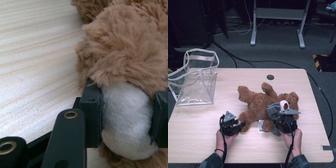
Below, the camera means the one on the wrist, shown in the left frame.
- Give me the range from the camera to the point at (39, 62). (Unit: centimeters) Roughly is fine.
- The depth is 14cm.
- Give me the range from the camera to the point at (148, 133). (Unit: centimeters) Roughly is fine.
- The depth is 8cm.
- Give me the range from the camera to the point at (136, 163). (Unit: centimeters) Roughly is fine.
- The depth is 8cm.
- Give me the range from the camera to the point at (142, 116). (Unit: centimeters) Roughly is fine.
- The depth is 8cm.
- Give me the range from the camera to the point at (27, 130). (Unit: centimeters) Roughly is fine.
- The depth is 11cm.
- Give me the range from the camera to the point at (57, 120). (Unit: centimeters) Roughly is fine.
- The depth is 7cm.
